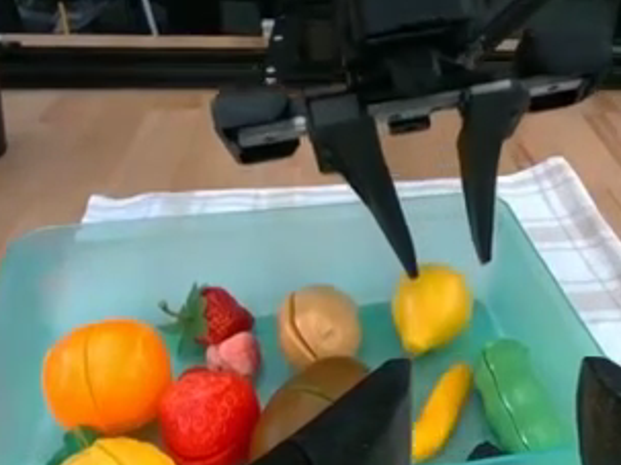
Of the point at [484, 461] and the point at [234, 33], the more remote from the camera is the point at [234, 33].
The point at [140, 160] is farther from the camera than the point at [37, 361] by 9.7 inches.
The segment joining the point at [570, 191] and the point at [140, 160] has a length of 13.9 inches.
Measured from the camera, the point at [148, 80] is 29.0 inches away.
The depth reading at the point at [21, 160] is 23.5 inches.
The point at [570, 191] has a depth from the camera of 19.1 inches.
